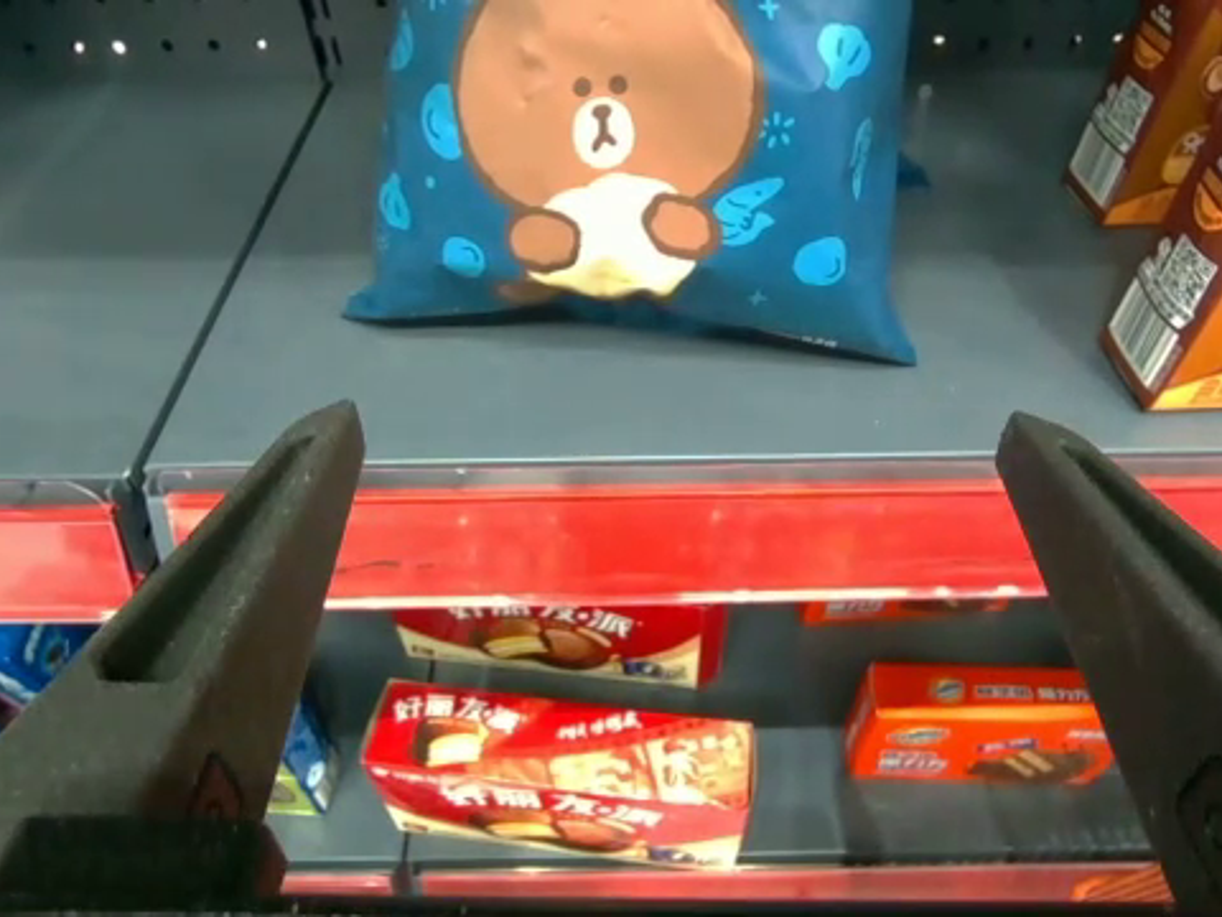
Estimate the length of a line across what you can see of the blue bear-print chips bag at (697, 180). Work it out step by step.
Real span ≈ 16.5 cm
Opposite edges: (380, 180), (894, 180)
Span in the image = 894 − 380 = 514 px
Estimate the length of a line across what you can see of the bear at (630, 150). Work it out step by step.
Real span ≈ 8.6 cm
Opposite edges: (464, 150), (752, 150)
Span in the image = 752 − 464 = 288 px
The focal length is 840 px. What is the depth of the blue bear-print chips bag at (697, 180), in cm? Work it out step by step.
Distance from the camera = focal length × real span / span in the image = 840 × 16.5 / 514 = 27.0 cm
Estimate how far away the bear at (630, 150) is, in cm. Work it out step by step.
Distance from the camera = focal length × real span / span in the image = 840 × 8.6 / 288 = 25.1 cm
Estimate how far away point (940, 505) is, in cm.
27.0
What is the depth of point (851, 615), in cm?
67.7
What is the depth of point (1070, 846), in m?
0.58
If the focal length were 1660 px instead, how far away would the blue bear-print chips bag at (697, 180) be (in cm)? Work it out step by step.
Distance from the camera = focal length × real span / span in the image = 1660 × 16.5 / 514 = 53.3 cm
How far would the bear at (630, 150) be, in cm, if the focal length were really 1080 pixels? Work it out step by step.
Distance from the camera = focal length × real span / span in the image = 1080 × 8.6 / 288 = 32.2 cm
